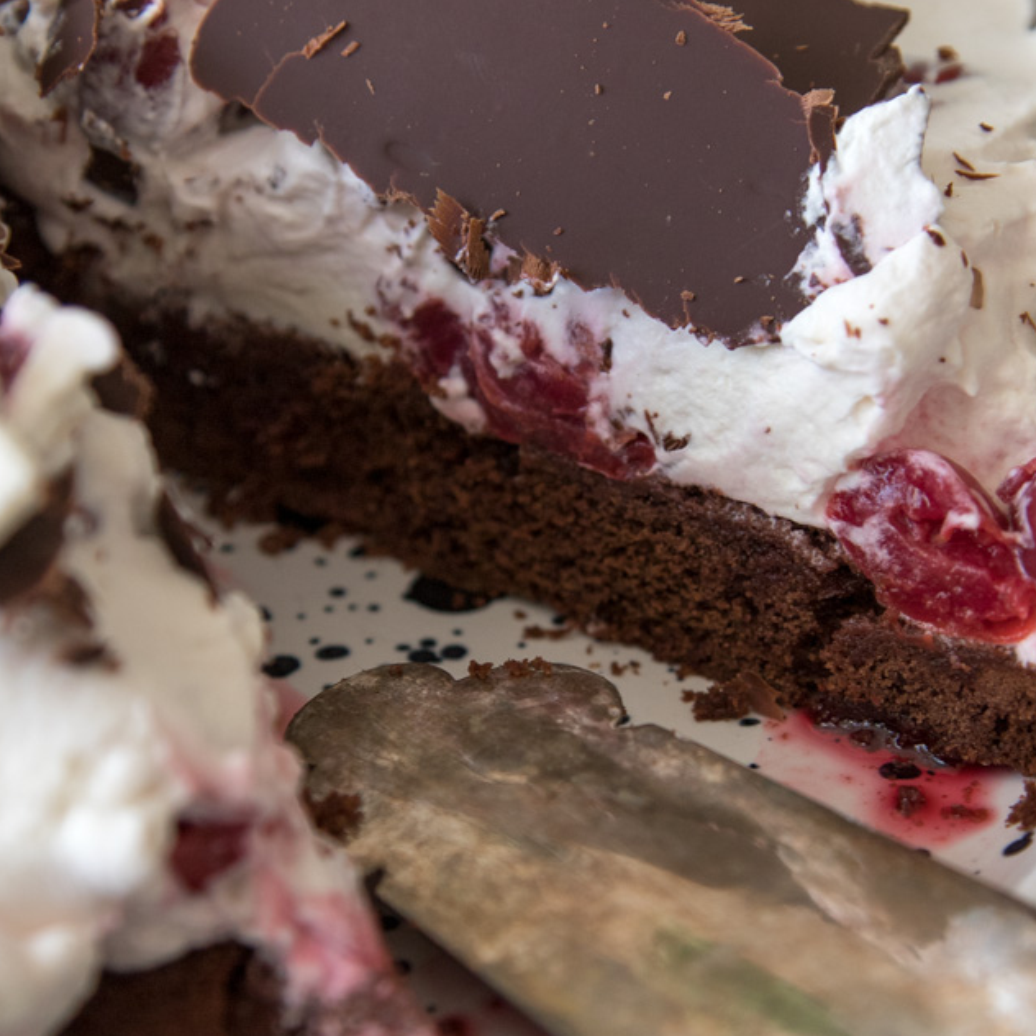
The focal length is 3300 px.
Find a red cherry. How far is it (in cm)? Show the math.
Location: (527, 389)
Endpoints: (412, 317), (651, 464)
Span in pixels = √((651 - 412)² + (464 - 317)²) = 281 px
True span ≈ 2.5 cm
Distance from the camera = focal length · true span / span in pixels = 3300 · 2.5 / 281 = 29.4 cm
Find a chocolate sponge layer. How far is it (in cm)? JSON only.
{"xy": [576, 536], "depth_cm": 29.8}
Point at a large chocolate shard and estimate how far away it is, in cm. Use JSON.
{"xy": [536, 104], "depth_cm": 27.9}
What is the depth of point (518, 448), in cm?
30.0
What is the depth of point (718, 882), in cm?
24.2
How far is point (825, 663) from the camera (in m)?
0.285
